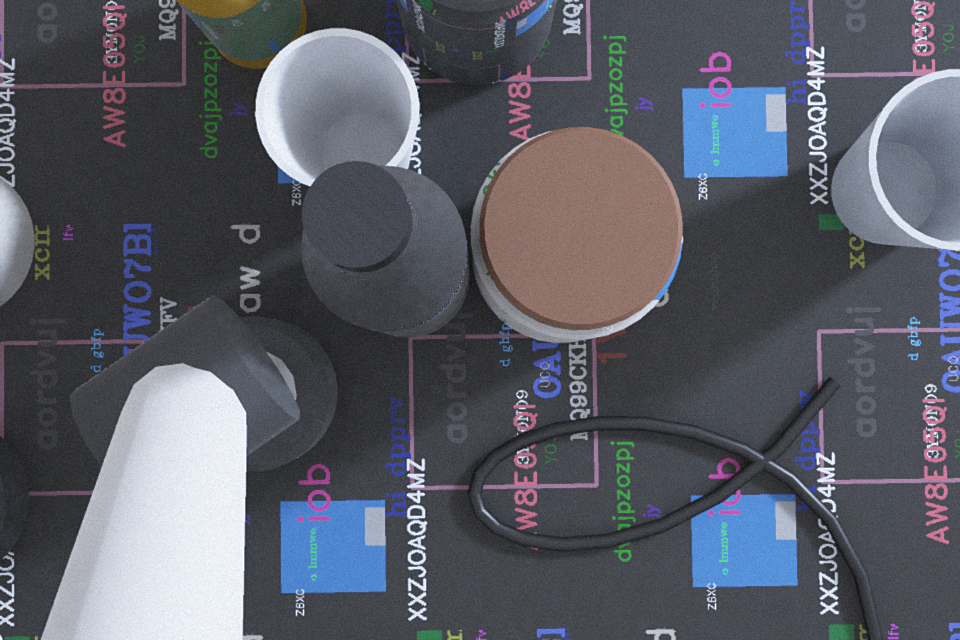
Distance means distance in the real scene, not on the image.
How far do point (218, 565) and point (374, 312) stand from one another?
0.154 metres

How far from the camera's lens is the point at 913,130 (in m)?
0.524

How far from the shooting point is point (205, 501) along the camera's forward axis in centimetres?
27.4

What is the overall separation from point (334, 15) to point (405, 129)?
86 mm

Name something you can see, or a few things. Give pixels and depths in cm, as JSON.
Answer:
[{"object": "cup", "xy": [336, 104], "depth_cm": 52.3}, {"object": "bottle", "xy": [384, 248], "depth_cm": 31.2}]

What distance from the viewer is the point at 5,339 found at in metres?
0.542

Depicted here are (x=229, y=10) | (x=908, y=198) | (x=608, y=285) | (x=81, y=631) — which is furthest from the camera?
(x=908, y=198)

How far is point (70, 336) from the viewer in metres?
0.542

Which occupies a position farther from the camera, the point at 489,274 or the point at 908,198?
the point at 908,198

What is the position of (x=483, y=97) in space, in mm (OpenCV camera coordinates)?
(2, -109, 546)

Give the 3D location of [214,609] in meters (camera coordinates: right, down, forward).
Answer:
(-0.054, 0.059, 0.228)

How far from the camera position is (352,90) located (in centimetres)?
51.1

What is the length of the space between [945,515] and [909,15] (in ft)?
0.802

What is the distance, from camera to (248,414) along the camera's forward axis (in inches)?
14.82

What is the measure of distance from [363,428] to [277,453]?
5.1cm

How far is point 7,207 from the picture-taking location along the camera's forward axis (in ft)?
1.702

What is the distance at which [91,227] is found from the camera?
54.4 centimetres

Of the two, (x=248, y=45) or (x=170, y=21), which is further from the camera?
(x=170, y=21)
